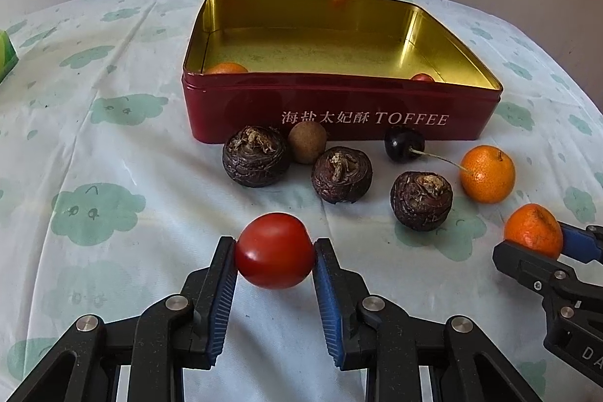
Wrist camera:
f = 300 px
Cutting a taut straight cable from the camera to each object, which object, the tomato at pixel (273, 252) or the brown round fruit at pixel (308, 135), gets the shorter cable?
The tomato.
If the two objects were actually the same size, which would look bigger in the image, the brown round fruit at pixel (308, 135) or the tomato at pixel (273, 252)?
The tomato.
